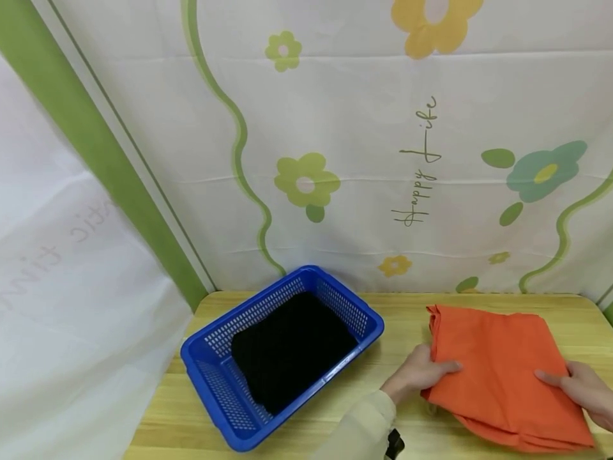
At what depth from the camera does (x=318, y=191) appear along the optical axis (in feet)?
1.824

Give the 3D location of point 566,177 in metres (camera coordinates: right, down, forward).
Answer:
(0.451, -0.102, 0.468)

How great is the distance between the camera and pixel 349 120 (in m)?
0.453

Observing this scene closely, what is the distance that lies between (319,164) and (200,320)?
0.591 metres

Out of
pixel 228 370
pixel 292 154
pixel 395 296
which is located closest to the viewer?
pixel 292 154

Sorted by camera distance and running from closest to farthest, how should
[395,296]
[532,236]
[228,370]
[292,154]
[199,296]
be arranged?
[292,154] < [532,236] < [228,370] < [395,296] < [199,296]

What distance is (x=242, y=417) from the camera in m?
0.557

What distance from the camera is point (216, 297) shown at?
886 millimetres

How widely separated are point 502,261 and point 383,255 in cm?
27.8

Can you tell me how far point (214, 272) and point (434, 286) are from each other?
0.580 m

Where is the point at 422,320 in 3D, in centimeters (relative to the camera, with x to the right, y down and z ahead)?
(27.6, 24.0, 68.0)

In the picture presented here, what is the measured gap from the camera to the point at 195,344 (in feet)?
2.087

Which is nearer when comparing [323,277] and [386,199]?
[386,199]

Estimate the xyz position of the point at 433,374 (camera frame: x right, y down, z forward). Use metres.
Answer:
(0.204, 0.257, 0.455)

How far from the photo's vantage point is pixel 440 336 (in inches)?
20.40

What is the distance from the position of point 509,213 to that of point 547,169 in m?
0.106

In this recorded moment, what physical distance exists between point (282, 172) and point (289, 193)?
0.052 metres

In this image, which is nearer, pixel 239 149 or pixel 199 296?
pixel 239 149

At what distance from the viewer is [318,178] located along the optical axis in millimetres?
537

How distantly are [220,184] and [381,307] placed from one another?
0.484m

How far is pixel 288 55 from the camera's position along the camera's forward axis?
0.402 m

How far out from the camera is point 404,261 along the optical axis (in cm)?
68.2
